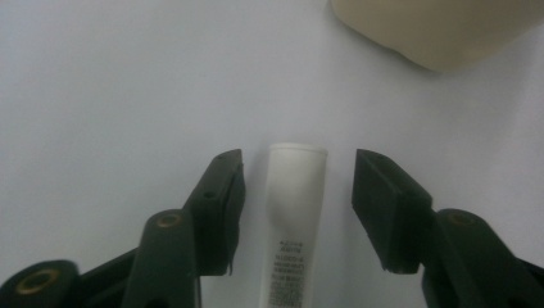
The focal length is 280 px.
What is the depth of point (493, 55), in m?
0.142
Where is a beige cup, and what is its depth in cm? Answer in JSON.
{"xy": [444, 32], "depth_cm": 10.7}
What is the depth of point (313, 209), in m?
0.105
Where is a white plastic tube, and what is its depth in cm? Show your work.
Location: (295, 179)
Endpoints: (268, 224), (316, 229)
Span in the image = sqrt((316 - 268)^2 + (229 - 224)^2) = 48 px
Physical span: about 1.7 cm
Distance = focal length * physical span / span in the image = 280 * 1.7 / 48 = 9.9 cm
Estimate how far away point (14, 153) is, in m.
0.128
